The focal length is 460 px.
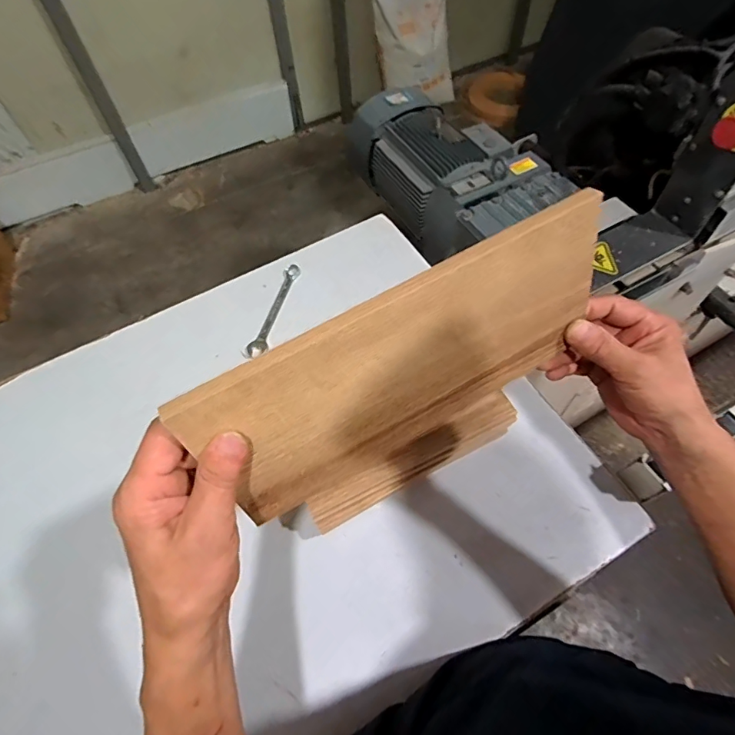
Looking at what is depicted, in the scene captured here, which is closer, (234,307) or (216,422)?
(216,422)

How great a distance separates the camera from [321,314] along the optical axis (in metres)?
0.84

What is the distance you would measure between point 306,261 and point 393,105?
505mm

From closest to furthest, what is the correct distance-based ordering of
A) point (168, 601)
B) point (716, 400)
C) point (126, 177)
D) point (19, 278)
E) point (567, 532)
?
1. point (168, 601)
2. point (567, 532)
3. point (716, 400)
4. point (19, 278)
5. point (126, 177)

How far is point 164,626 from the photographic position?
0.841 ft

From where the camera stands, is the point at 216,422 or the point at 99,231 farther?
the point at 99,231

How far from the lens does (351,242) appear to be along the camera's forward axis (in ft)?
2.98

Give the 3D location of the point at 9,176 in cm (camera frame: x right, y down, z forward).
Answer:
(-172.9, -92.3, 222.5)

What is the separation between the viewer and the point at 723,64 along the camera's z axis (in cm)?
63.0

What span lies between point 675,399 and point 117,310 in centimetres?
223.0

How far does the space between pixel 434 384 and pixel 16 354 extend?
2336mm

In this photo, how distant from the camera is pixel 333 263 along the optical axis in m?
0.89

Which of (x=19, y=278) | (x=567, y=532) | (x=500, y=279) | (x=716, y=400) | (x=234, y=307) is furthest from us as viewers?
(x=19, y=278)

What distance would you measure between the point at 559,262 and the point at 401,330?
12.5cm

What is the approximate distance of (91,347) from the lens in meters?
0.79

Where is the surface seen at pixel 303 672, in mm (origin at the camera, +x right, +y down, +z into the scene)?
(-77, 367, 555)

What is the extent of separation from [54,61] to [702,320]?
2.60 m

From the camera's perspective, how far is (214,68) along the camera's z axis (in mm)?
2315

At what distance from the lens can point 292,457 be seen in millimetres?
307

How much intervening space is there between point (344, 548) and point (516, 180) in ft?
2.40

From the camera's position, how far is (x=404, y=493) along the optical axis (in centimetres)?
64.3

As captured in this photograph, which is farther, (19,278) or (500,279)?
(19,278)

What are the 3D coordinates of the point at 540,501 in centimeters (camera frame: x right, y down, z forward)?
(23.9, 18.6, 63.9)
